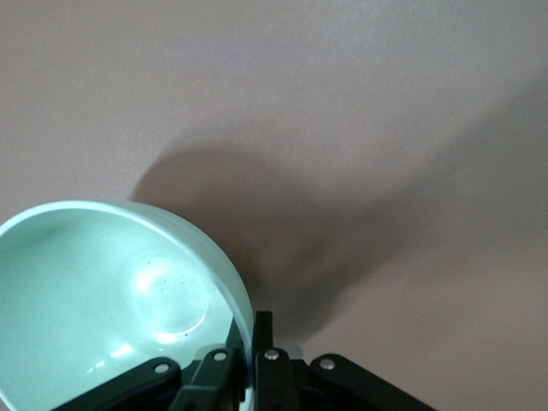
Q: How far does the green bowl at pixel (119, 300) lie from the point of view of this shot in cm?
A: Approximately 18.0cm.
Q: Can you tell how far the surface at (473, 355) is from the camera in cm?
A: Approximately 17.5cm.
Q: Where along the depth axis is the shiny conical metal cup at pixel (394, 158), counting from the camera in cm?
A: I can't tell, because I don't see any shiny conical metal cup.
